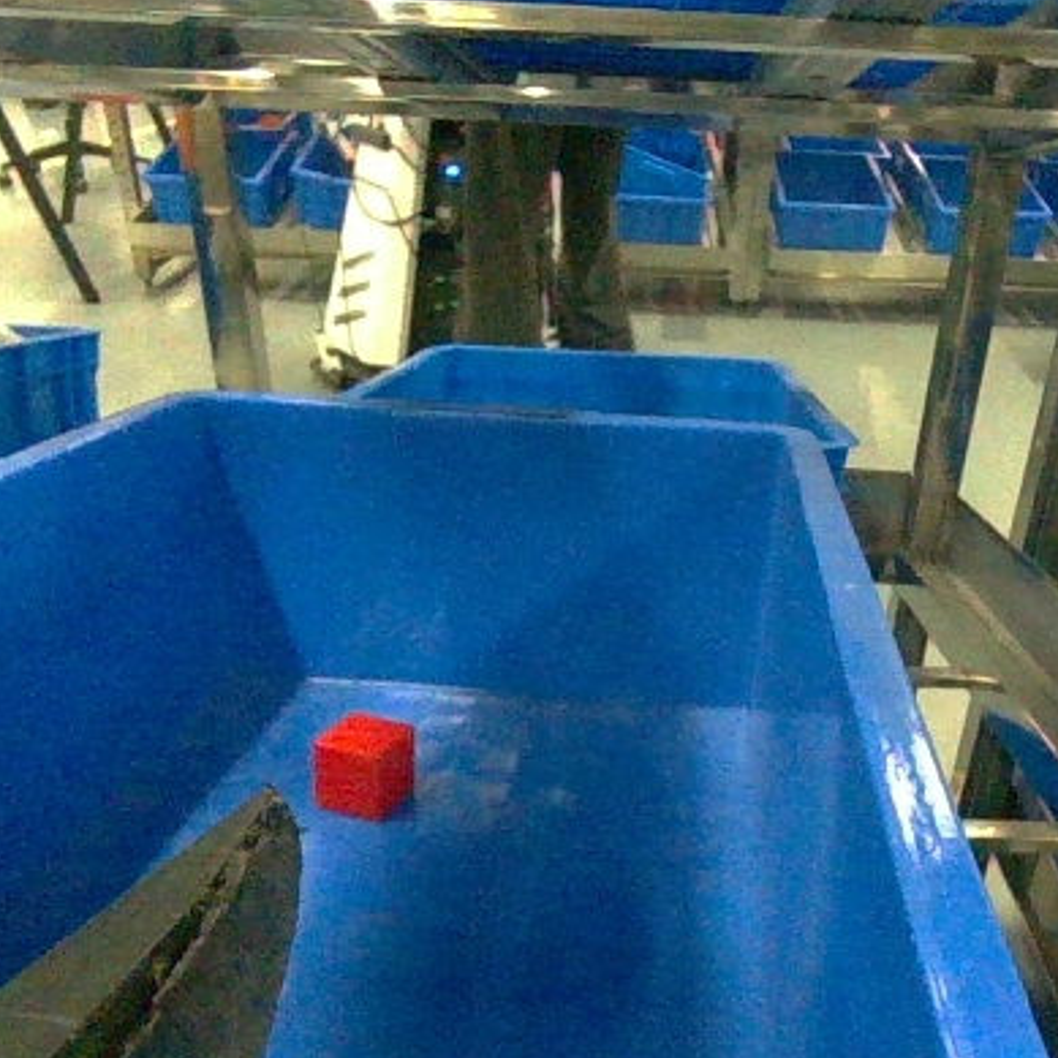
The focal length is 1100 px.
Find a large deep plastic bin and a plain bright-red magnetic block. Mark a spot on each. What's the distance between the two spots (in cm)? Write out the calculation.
Large deep plastic bin: pixel (664, 958), depth ~ 44.7 cm
Plain bright-red magnetic block: pixel (363, 754), depth ~ 51.1 cm
Offset in the image plane ~ 15.9 cm
Depth offset = 51.1 - 44.7 = 6.4 cm
Total distance = sqrt(offset in the image plane**2 + depth offset**2) = sqrt(15.9**2 + 6.4**2) = 17.1 cm
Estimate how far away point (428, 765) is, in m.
0.57
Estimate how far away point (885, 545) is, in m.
1.06
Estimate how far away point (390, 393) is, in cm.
82.2
